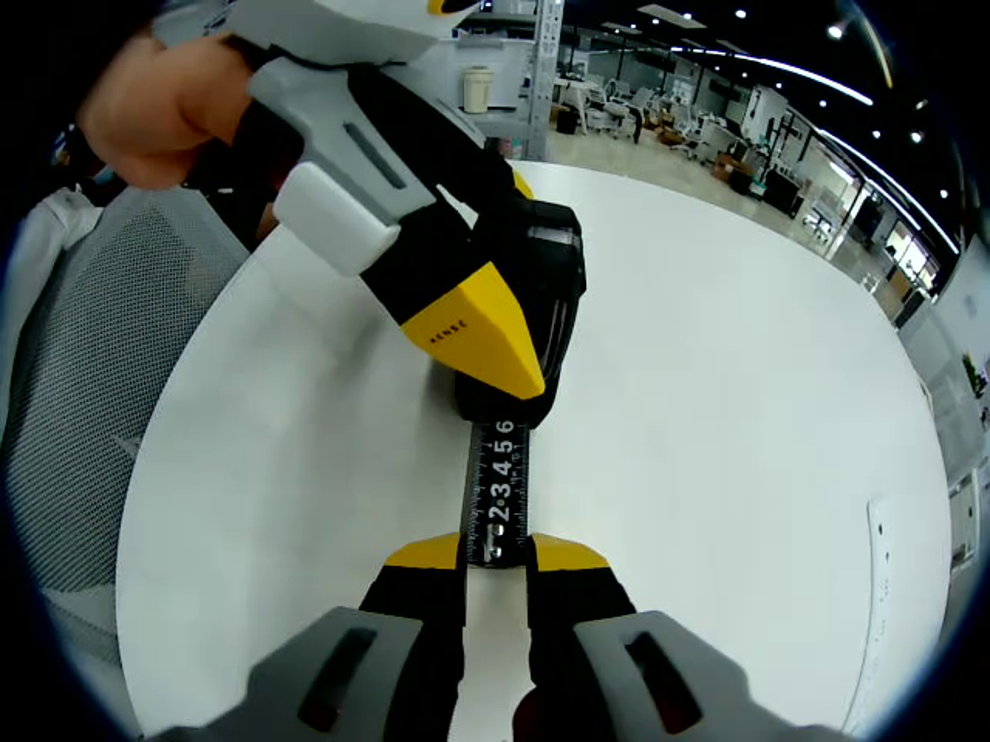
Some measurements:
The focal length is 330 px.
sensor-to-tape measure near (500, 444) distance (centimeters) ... 13.3
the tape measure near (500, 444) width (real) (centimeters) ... 2.4
